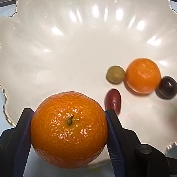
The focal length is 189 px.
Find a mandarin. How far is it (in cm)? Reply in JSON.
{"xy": [68, 129], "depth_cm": 9.1}
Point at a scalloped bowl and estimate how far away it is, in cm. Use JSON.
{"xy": [71, 29], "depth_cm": 29.1}
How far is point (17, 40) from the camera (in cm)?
23.9
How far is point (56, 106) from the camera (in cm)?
10.0
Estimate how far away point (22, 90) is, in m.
0.206
